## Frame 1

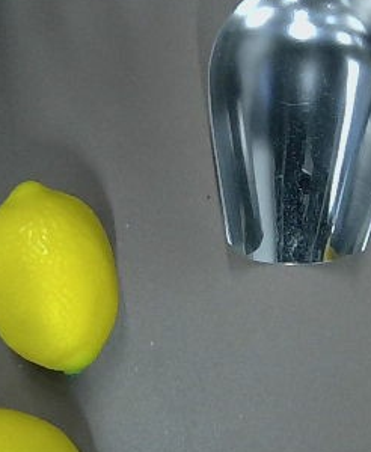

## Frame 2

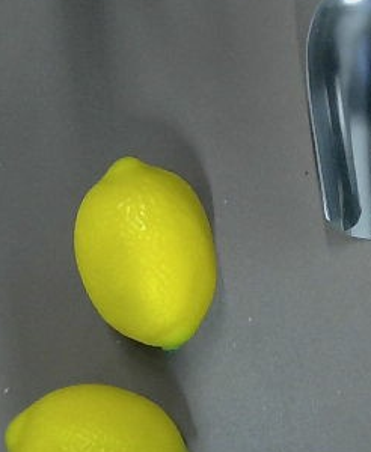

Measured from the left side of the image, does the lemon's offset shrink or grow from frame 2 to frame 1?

Shrink

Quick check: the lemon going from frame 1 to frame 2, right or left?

Right

